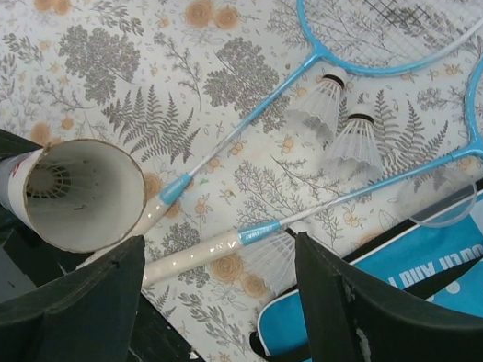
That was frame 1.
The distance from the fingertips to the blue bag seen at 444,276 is 290 millimetres.
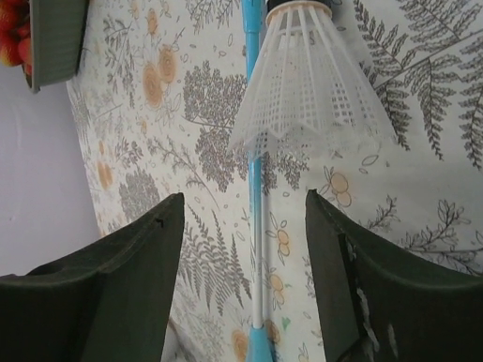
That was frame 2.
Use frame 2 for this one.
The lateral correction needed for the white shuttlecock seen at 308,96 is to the right.
